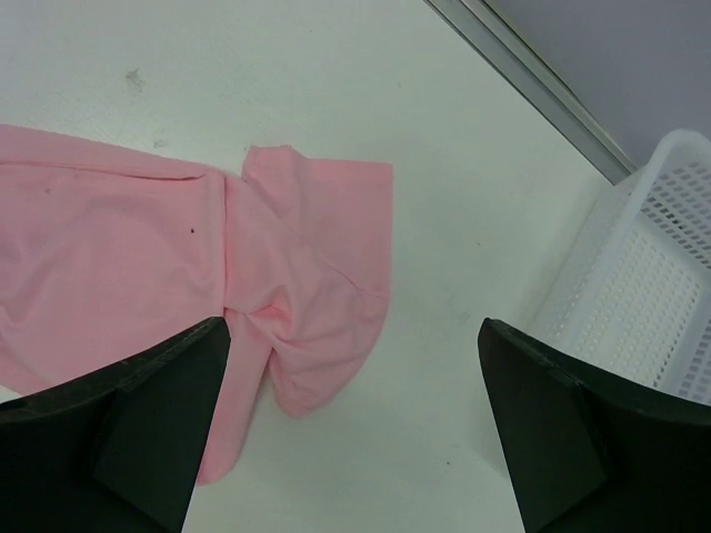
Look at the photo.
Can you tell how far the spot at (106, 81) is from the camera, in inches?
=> 14.2
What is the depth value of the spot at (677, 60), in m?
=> 0.389
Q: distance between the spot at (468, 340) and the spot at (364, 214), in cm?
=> 16.3
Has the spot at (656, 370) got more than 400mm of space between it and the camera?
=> yes
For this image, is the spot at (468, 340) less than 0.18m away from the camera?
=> no
